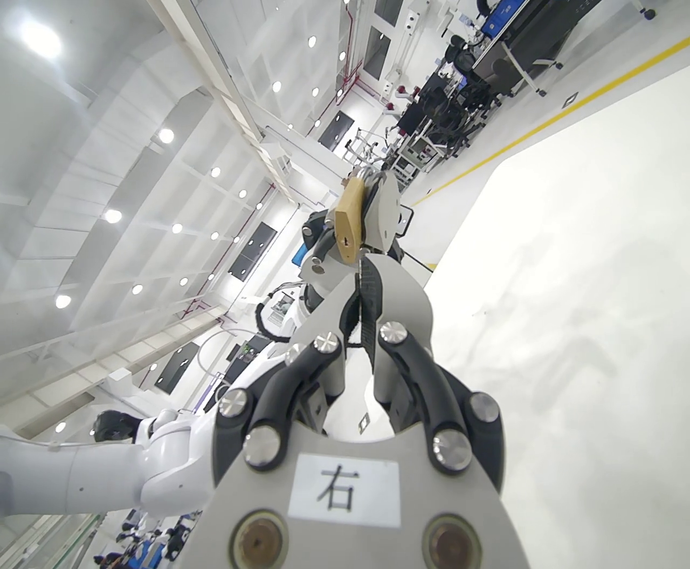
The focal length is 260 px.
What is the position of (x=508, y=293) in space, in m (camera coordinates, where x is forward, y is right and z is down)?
(0.324, 0.204, 0.030)

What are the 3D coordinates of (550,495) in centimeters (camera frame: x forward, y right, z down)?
(16.6, 14.4, 16.3)

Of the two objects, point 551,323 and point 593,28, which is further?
point 593,28

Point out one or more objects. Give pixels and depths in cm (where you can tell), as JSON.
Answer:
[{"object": "padlock", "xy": [347, 227], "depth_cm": 15.1}, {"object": "key", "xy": [358, 278]}]

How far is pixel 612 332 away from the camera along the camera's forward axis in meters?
0.190

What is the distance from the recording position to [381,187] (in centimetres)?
15.8

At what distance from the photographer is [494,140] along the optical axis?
9.586 ft

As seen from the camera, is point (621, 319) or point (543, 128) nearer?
point (621, 319)

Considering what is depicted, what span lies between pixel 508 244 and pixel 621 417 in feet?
0.875

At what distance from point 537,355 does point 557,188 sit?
0.798ft

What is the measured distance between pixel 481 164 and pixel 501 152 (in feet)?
1.150

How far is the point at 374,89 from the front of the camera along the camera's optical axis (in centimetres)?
649.7

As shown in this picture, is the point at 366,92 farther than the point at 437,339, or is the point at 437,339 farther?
the point at 366,92

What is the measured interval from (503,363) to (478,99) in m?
4.805

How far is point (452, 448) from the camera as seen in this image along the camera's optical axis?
0.201 ft

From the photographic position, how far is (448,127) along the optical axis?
3952 millimetres

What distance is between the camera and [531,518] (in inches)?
6.59

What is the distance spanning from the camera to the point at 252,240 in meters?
6.274
